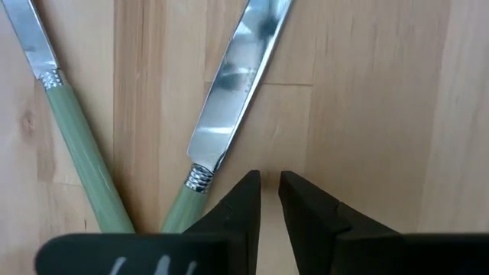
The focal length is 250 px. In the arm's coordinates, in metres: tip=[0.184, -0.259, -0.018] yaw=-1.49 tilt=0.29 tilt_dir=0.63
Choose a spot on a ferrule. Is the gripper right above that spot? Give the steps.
Ferrule: pixel (200, 177)
Going straight down, the gripper lands at: (269, 183)
Offset right in the picture ≈ -0.024 m
Offset up in the picture ≈ 0.007 m
Picture right, in the arm's axes = (cos(yaw), sin(yaw)) = (cos(-1.49), sin(-1.49)) = (0.081, -0.997)
Picture up, in the arm's axes = (-sin(yaw), cos(yaw)) = (0.997, 0.081)
Move = offset right · picture right + offset up · picture up = -0.024 · (0.081, -0.997) + 0.007 · (0.997, 0.081) = (0.005, 0.024) m
New position = tip + move = (0.184, -0.259) + (0.005, 0.024) = (0.189, -0.235) m
Distance to move = √(0.005² + 0.024²) = 0.025 m
Lined up (within 0.02 m)? 0.025 ≥ 0.02, so no
